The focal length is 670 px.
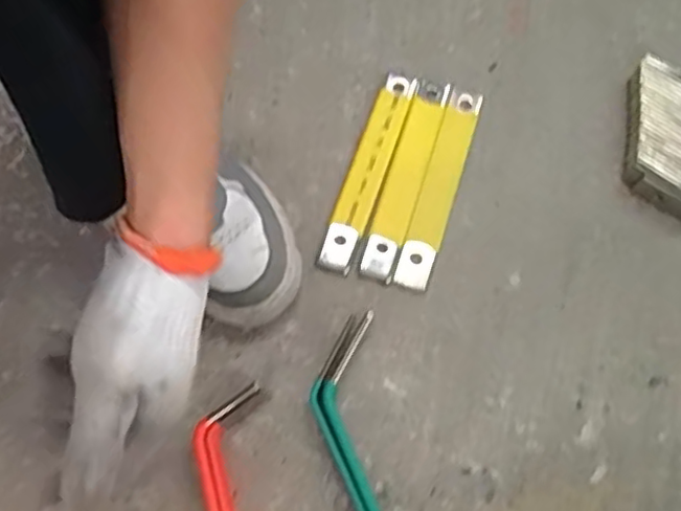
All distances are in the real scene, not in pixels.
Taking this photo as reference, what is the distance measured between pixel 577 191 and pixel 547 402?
0.18 m

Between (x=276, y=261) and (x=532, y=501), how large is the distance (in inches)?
10.38

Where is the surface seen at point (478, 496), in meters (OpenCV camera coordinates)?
(0.104, 0.181, 0.500)

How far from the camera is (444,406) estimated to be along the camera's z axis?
518mm

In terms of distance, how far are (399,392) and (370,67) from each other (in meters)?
0.28

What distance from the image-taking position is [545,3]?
0.61 metres

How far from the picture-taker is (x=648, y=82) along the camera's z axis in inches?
22.00

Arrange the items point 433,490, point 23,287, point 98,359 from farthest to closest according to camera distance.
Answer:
point 23,287 > point 433,490 > point 98,359

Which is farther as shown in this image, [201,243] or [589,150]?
[589,150]

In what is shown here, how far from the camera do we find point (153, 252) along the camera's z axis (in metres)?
0.34

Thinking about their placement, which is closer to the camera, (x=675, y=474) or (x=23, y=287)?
(x=675, y=474)

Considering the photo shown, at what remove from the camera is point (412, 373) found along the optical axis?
527 mm

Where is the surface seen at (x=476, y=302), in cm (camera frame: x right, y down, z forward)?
(11.1, 3.8, 54.1)

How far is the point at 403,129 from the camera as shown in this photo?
574 mm

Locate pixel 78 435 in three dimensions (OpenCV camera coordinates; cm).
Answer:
(-12.4, 8.5, 32.4)

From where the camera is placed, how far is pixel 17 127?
593mm

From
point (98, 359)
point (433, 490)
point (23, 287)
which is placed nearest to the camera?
point (98, 359)

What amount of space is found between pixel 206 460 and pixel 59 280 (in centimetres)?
19.6

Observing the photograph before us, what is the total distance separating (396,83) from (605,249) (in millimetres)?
227

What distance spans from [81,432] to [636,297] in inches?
16.72

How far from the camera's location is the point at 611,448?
506mm

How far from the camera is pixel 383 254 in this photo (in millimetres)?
550

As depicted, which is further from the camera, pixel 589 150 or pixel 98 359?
pixel 589 150
